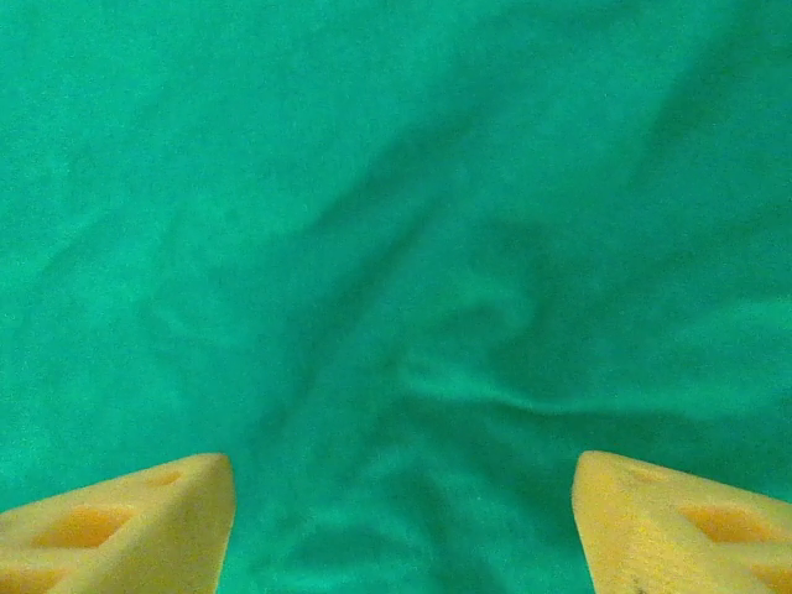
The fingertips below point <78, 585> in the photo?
no
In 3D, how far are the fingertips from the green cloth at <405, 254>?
about 0.049 meters
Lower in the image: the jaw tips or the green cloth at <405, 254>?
the jaw tips
